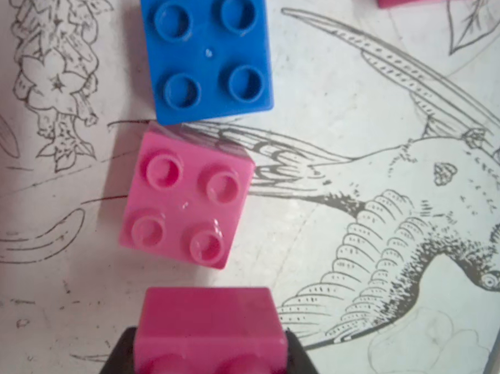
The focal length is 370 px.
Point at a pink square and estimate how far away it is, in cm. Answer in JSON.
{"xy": [190, 185], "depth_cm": 10.3}
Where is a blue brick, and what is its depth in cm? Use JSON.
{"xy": [204, 25], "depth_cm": 9.5}
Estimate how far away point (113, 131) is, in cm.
11.7
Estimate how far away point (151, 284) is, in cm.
12.8
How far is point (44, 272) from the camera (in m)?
0.12
